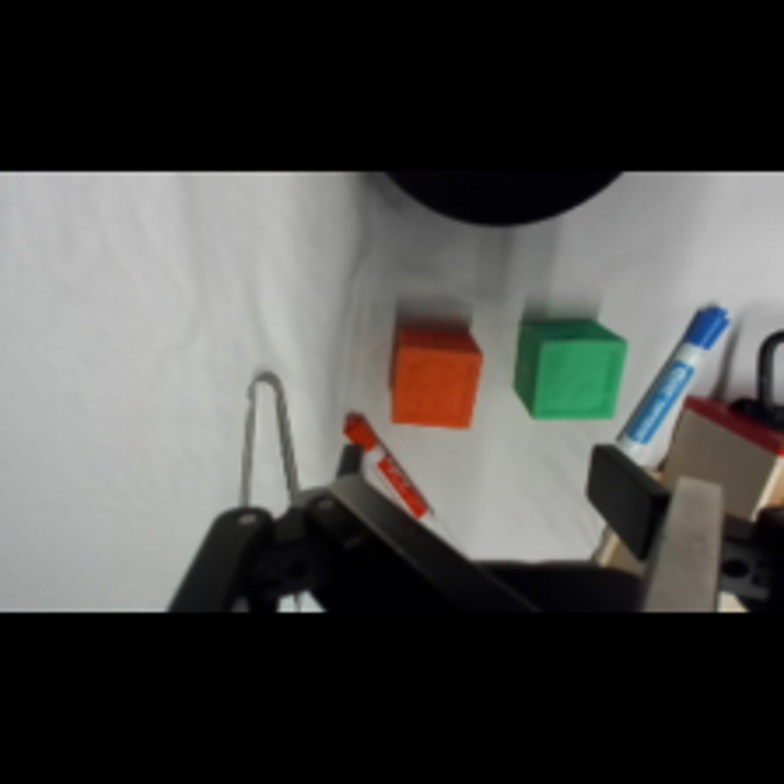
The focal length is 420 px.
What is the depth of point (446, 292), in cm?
30.9
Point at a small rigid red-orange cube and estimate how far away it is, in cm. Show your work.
Position in the image: (435, 372)
Edge pixels: (395, 375), (478, 383)
Size in pixels = √((478 − 395)² + (383 − 375)²) = 83 px
Actual size ≈ 5.6 cm
Distance from the camera = focal length × actual size ÷ size in pixels = 420 × 5.6 ÷ 83 = 28.3 cm
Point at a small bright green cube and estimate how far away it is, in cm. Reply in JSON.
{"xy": [568, 365], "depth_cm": 28.1}
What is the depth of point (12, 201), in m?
0.285
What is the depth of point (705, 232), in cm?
29.4
